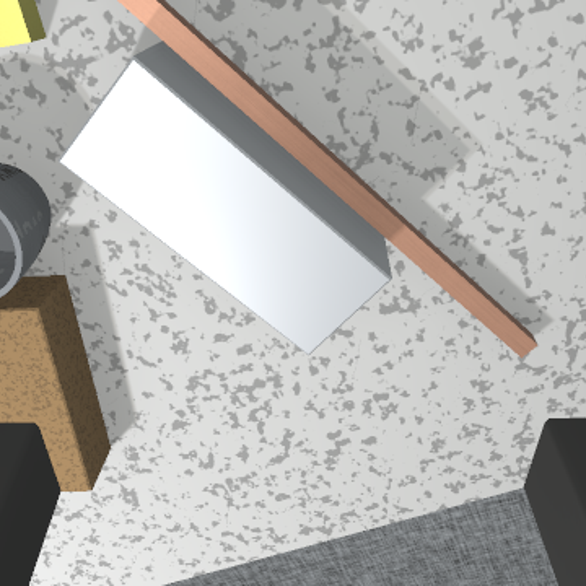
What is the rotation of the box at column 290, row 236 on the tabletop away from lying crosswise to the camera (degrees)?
41 degrees

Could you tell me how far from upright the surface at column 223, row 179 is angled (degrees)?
90 degrees

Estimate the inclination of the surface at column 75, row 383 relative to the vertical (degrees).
0 degrees

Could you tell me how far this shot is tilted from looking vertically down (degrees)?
28 degrees

